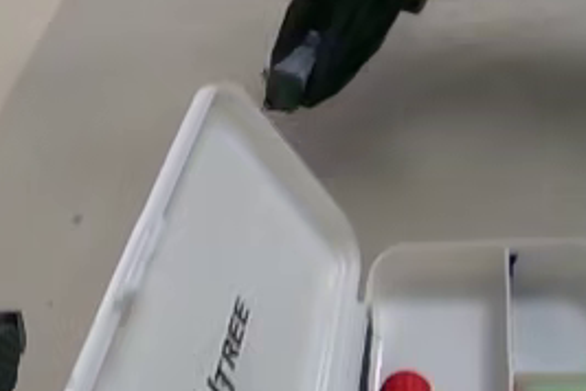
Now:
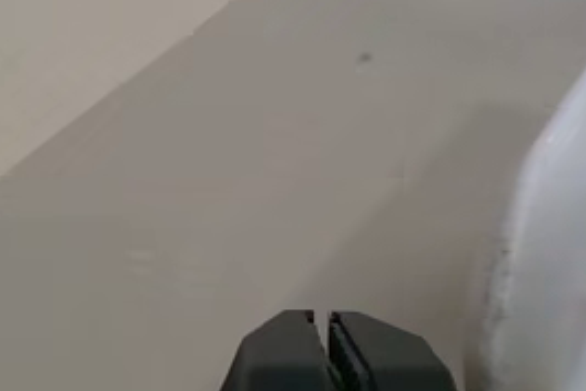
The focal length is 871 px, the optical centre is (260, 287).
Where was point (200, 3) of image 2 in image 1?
out of view
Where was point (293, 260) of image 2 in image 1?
out of view
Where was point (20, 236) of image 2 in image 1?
out of view
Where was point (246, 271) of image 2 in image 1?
out of view
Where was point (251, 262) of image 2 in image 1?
out of view
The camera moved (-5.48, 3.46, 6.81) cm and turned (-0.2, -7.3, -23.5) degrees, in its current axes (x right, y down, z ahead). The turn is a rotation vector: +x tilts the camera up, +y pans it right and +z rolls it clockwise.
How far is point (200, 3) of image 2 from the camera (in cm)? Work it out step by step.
Match in image 1: out of view, so can't triangulate
Depth ~ 37.7 cm
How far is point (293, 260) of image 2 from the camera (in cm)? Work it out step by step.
Match in image 1: out of view, so can't triangulate
Depth ~ 23.1 cm
